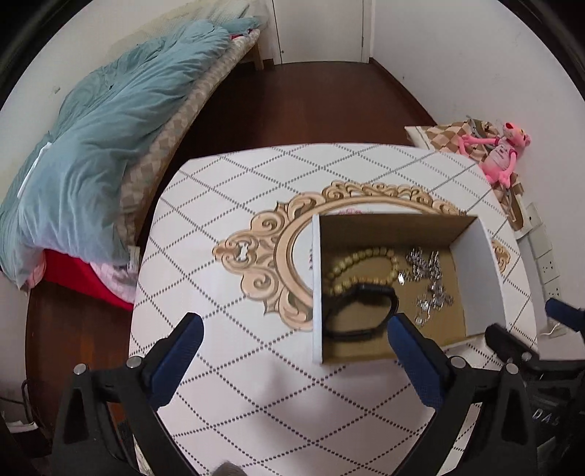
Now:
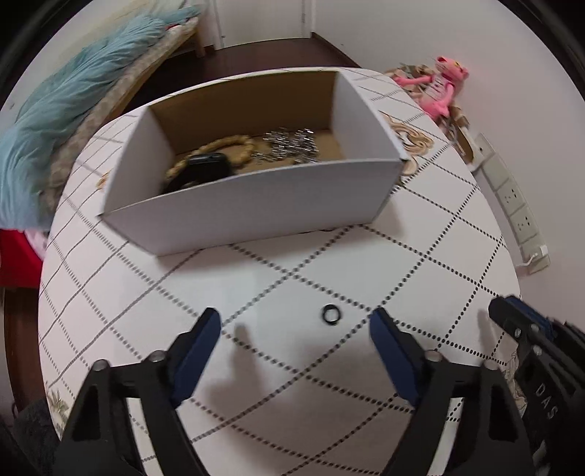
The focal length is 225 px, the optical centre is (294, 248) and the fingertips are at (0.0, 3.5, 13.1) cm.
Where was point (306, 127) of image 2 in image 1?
[435, 248]
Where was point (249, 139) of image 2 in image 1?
[394, 256]
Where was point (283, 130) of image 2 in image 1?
[419, 250]
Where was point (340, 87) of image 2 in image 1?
[473, 231]
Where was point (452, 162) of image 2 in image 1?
[519, 276]
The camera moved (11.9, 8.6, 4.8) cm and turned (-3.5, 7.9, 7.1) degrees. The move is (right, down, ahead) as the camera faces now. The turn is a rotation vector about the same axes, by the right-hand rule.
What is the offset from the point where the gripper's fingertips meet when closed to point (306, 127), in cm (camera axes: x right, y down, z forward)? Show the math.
Same point in image 1: (435, 248)
Lens distortion: too large to triangulate
Estimated depth ≈ 19.9 cm
Right of the camera ≈ 1.2 cm
Down from the camera ≈ -12.0 cm
Offset = (right, down, depth) - fingertips = (1.2, -12.0, 19.9) - (0.0, 3.5, 13.1) = (1.2, -15.5, 6.8) cm
Between the fingers? no
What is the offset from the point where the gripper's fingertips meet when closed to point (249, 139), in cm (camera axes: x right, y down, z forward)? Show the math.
Same point in image 1: (394, 256)
Lens distortion: too large to triangulate
Estimated depth ≈ 19.3 cm
Right of the camera ≈ -4.3 cm
Down from the camera ≈ -10.4 cm
Offset = (right, down, depth) - fingertips = (-4.3, -10.4, 19.3) - (0.0, 3.5, 13.1) = (-4.3, -13.9, 6.2) cm
Between the fingers? no
